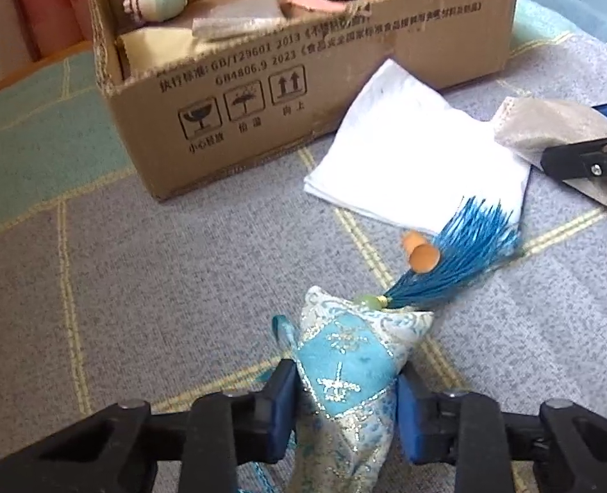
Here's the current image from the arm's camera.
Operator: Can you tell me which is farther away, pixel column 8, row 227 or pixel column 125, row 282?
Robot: pixel column 8, row 227
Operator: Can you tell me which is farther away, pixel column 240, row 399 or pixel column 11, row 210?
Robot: pixel column 11, row 210
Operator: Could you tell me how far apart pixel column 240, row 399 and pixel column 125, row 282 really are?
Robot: 5.6 inches
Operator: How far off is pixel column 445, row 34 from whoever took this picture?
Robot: 10.0 inches
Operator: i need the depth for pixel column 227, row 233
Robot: 9.4 inches
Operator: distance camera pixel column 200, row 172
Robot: 10.0 inches
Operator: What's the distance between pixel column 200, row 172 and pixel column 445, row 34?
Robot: 6.4 inches
